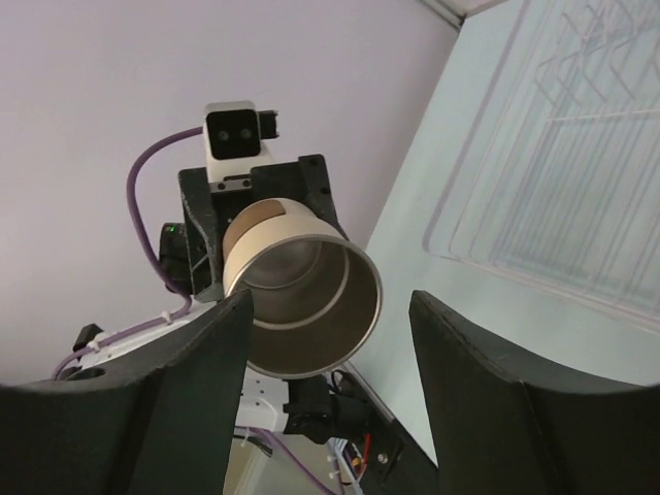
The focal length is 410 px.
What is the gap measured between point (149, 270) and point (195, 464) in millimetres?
761

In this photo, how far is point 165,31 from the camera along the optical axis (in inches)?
27.11

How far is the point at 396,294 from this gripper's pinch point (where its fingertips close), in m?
0.556

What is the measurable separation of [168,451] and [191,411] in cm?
1.1

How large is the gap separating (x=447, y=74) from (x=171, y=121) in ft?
1.750

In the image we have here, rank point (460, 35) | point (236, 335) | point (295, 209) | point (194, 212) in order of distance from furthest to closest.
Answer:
1. point (460, 35)
2. point (194, 212)
3. point (295, 209)
4. point (236, 335)

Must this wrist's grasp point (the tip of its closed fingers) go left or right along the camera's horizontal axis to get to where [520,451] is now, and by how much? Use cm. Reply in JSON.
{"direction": "right", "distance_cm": 3.1}

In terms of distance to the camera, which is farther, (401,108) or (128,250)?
(401,108)

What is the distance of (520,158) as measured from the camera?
0.545m

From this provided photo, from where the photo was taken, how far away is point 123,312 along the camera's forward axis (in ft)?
2.550

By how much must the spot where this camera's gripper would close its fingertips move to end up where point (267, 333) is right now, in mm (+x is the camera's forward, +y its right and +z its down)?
(72, -36, 29)

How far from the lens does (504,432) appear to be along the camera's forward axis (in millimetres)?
67

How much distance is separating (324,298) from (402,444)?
40.6cm

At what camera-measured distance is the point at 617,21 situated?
481mm

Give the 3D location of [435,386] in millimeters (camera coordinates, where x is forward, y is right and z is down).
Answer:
(113, 29, 38)

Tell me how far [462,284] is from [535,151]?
20.1 centimetres

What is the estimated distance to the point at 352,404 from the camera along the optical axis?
24.04 inches

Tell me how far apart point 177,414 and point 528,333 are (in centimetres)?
44.9

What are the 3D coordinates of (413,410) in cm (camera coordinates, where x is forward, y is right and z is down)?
(56.3, 11.0, 22.5)

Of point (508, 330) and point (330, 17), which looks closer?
point (508, 330)

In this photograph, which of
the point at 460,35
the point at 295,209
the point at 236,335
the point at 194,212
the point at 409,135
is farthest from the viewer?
the point at 409,135

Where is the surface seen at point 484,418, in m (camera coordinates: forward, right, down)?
(0.077, 0.029, 0.032)

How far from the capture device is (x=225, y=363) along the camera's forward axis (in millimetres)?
111

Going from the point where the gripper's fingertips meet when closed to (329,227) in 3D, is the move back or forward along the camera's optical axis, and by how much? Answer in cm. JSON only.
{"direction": "forward", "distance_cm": 4.6}

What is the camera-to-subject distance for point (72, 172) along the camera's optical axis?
69.3 cm

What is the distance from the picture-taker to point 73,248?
722 mm

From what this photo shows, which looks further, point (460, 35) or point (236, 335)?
point (460, 35)
